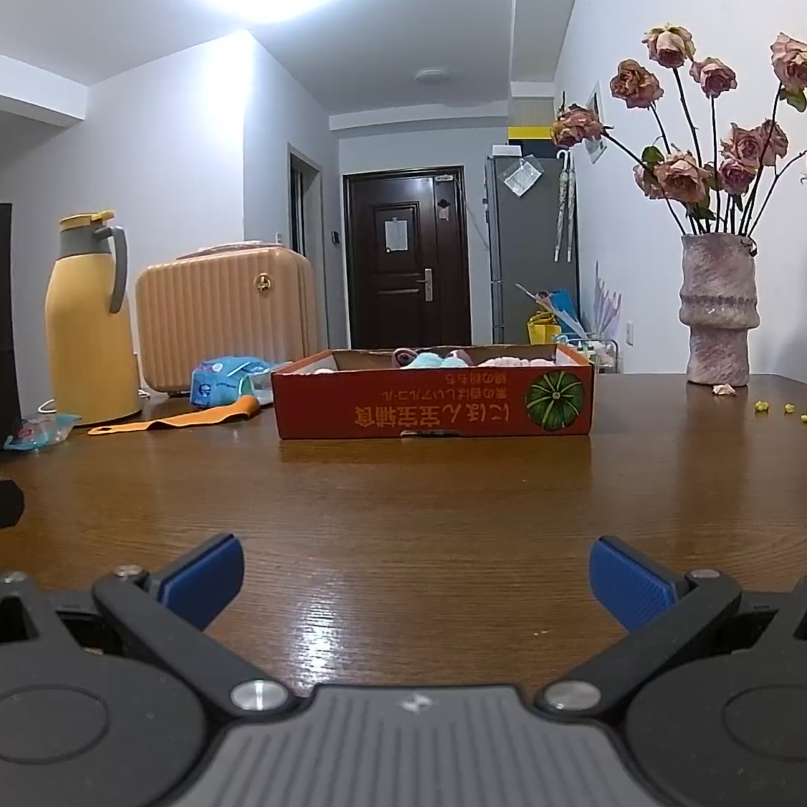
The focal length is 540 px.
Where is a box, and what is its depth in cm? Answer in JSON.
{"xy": [363, 399], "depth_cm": 53.6}
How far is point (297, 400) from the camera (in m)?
0.546
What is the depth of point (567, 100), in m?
2.907
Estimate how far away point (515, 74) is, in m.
3.347
